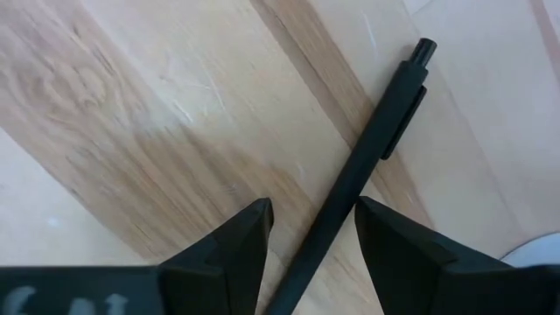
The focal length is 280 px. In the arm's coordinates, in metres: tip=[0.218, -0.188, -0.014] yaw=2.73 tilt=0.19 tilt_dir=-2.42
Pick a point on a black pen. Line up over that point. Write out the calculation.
Black pen: pixel (363, 157)
Spot straight below the gripper: (309, 209)
Offset right in the picture ≈ 0.018 m
Offset up in the picture ≈ 0.021 m
Picture right, in the arm's axes = (cos(yaw), sin(yaw)) = (cos(2.73), sin(2.73)) = (-0.916, 0.400)
Picture up, in the arm's axes = (-sin(yaw), cos(yaw)) = (-0.400, -0.916)
Move = offset right × picture right + offset up × picture up = 0.018 × (-0.916, 0.400) + 0.021 × (-0.400, -0.916) = (-0.025, -0.012) m
Target = tip + move = (0.218, -0.188) + (-0.025, -0.012) = (0.193, -0.200) m
Length of the move = √((-0.025)² + (-0.012)²) = 0.028 m
Lined up before moving (within 0.02 m)? 0.028 ≥ 0.02, so no
